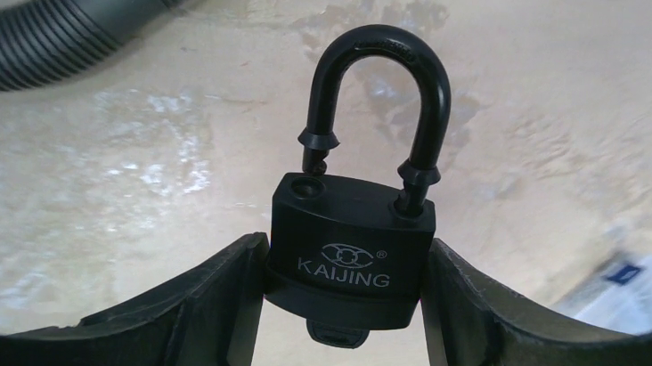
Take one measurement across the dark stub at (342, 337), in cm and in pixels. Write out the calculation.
Real size ≈ 2.0 cm
Edge pixels: (308, 331), (364, 341)
Size in pixels = √((364 − 308)² + (341 − 331)²) = 57 px
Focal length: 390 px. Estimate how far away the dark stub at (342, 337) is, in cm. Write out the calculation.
Distance = focal length × real size / size in pixels = 390 × 2.0 / 57 = 13.7 cm
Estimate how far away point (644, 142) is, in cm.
39.3
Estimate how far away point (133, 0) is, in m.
0.235
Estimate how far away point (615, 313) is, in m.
0.352
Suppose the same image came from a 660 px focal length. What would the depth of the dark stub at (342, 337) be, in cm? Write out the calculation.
Distance = focal length × real size / size in pixels = 660 × 2.0 / 57 = 23.2 cm
